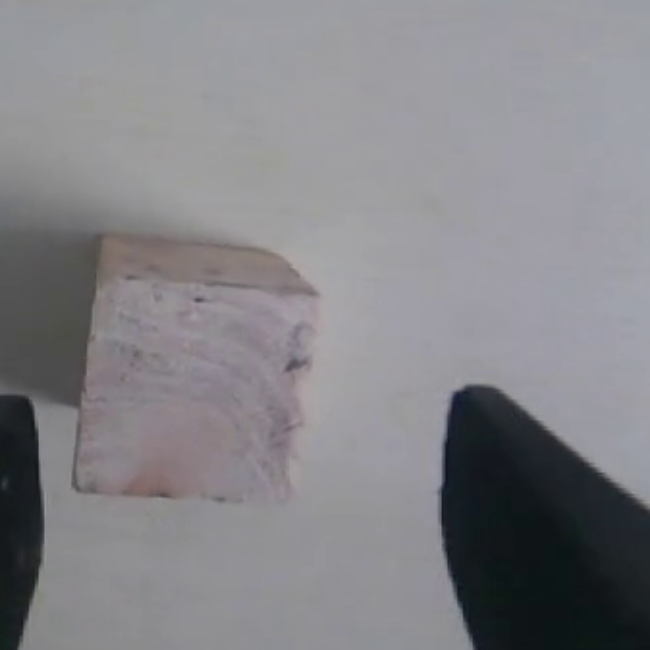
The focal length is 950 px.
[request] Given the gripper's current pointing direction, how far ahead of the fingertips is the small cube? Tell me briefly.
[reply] I'd say 0.041 m.
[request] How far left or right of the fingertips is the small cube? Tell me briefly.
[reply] Approximately 0.006 m to the left.
